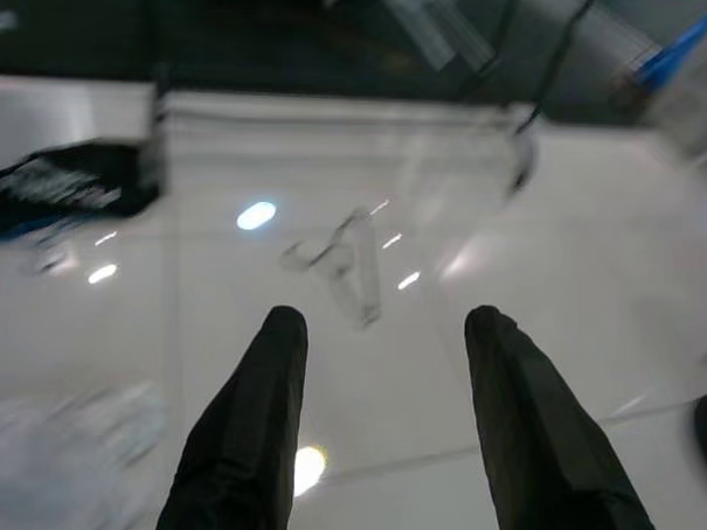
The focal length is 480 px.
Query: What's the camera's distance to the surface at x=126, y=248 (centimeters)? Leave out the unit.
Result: 94.6
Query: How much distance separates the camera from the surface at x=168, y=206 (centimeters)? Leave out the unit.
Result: 104.3
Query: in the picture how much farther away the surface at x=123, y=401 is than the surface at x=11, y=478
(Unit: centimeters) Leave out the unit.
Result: 12.0
